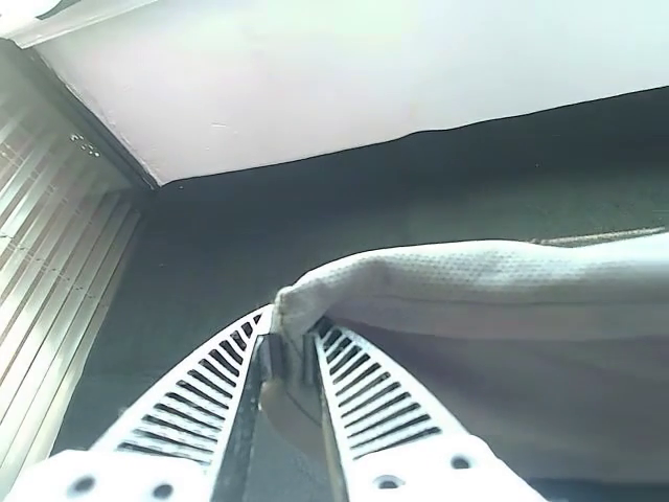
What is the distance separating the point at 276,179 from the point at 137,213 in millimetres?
232

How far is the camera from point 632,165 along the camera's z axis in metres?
0.48

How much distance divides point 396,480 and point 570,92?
0.58 m

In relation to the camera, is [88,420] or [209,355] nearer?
[209,355]

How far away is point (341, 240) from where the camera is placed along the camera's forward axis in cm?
54.8

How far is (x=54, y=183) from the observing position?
61.3 centimetres

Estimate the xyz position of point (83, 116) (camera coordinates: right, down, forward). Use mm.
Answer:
(-326, -173, 651)

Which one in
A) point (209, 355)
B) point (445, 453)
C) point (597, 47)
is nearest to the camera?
point (445, 453)

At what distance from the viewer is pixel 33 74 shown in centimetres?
60.0

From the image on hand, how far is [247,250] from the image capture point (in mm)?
594

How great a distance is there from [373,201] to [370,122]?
11.5 centimetres

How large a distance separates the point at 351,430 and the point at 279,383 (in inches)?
1.87

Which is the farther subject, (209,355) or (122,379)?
(122,379)

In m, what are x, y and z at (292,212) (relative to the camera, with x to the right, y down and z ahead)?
(-0.039, -0.040, 0.608)

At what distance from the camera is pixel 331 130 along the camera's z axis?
0.63 meters

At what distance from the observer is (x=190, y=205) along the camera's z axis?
2.294 ft

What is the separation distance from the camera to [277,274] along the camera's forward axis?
0.55 meters
